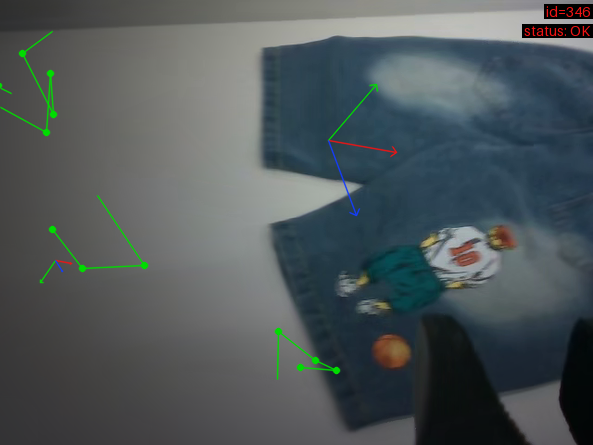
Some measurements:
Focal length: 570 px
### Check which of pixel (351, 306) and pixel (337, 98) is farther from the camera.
Pixel (337, 98), I'd say.

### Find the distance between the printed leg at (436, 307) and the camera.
Somewhere near 48.0 cm.

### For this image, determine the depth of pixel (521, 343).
46.3 cm, roughly.

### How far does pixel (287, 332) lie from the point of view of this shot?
I'd say 46.5 cm.

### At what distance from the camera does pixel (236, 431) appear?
The depth is 41.7 cm.

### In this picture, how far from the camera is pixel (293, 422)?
Close to 42.4 cm.

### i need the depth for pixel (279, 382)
44.1 cm.

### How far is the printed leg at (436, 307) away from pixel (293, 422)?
It comes to 15.3 cm.

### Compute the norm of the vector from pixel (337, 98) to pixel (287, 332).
About 28.2 cm apart.

